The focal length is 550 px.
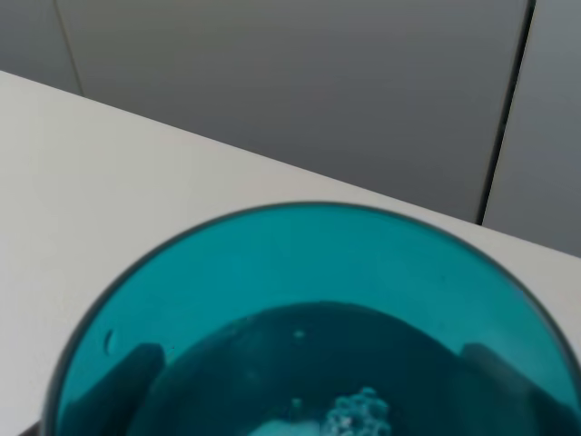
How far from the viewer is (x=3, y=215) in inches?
10.62

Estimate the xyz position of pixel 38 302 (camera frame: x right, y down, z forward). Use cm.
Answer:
(-10.6, 3.4, 23.2)

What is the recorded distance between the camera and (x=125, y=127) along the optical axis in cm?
31.8

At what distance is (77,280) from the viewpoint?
0.788ft

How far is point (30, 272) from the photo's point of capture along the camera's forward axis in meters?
0.24

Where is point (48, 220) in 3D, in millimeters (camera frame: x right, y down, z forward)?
(-117, 1, 267)

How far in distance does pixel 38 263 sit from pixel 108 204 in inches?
1.71

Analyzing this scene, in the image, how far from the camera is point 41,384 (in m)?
0.20

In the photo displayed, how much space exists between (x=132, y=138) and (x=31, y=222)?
2.88 inches

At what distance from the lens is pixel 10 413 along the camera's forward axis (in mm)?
197

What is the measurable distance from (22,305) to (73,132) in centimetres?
12.2

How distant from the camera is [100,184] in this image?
0.932ft

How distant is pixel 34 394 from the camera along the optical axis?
0.20m

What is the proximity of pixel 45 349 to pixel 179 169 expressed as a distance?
4.43 inches

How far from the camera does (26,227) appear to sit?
0.864ft

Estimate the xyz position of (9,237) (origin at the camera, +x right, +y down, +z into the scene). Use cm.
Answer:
(-13.1, 0.9, 25.9)
